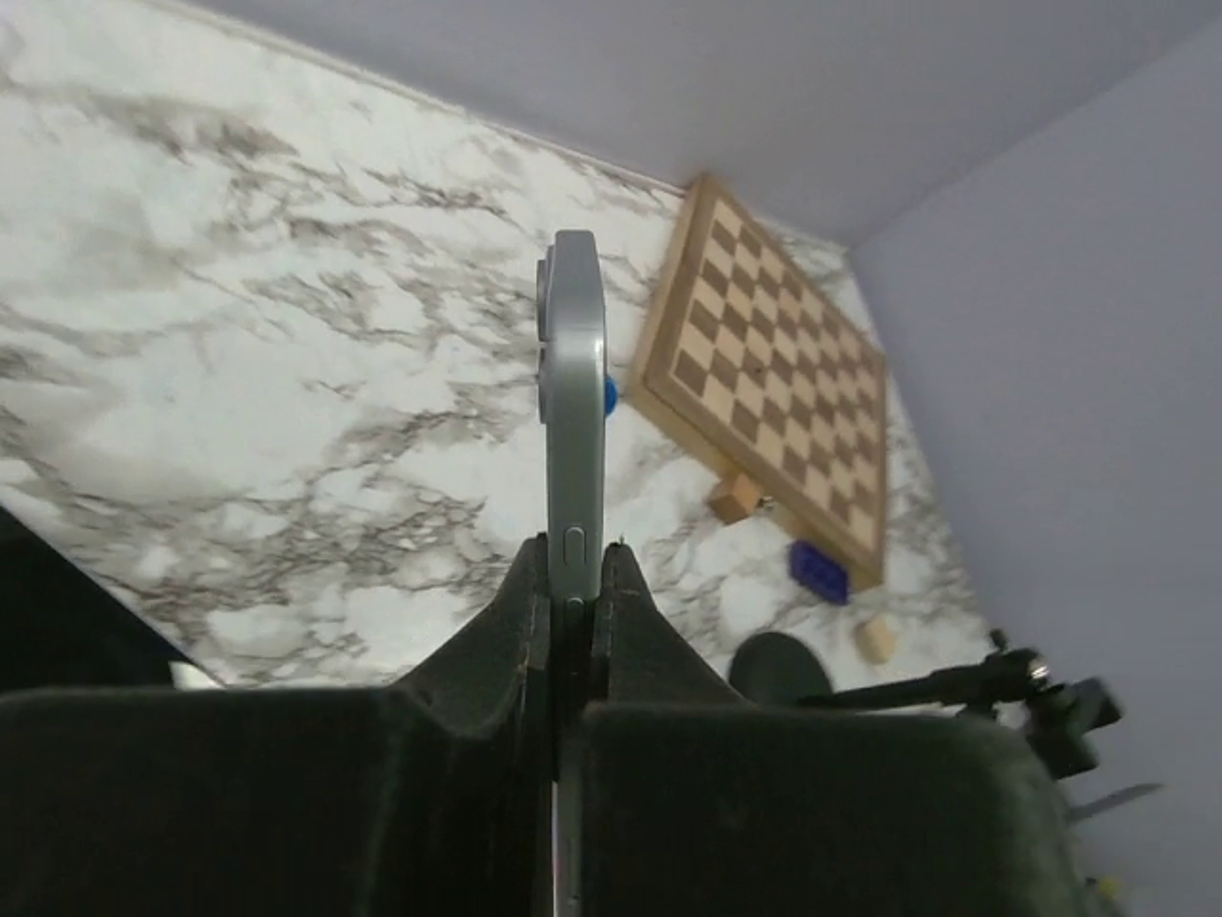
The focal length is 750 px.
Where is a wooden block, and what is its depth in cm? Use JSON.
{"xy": [736, 497], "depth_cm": 53.6}
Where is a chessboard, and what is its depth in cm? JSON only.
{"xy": [753, 371], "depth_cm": 61.3}
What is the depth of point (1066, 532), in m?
0.773
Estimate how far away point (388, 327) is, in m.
0.419
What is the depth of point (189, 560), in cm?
30.9
